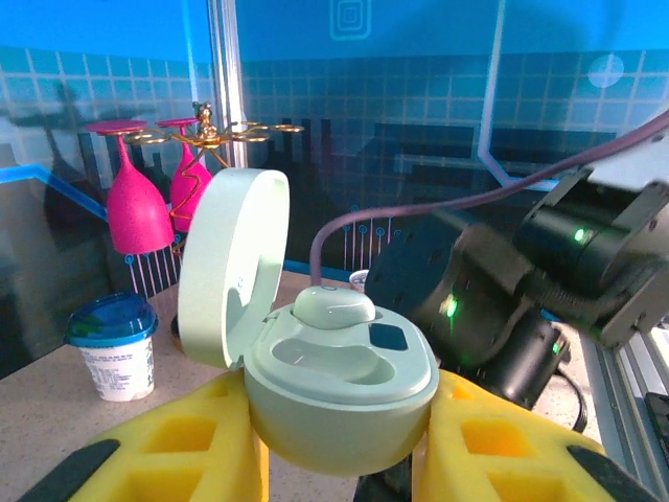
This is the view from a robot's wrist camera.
> Sweeping your eyes left to right across the picture, which one do you see second, the cup at (113,343) or the rounded pale bud at (332,305)?
The rounded pale bud.
> If this scene were split into depth-ordered layers for compositing, would the layer for the cup at (113,343) sit below the layer for the rounded pale bud at (332,305)?
Yes.
> With equal real widths, which would appear wider in the image: the cup at (113,343) or the rounded pale bud at (332,305)?
The rounded pale bud.
> Scanning the picture left to right like English text, which would you reach first, the cup at (113,343) or the rounded pale bud at (332,305)?
The cup.
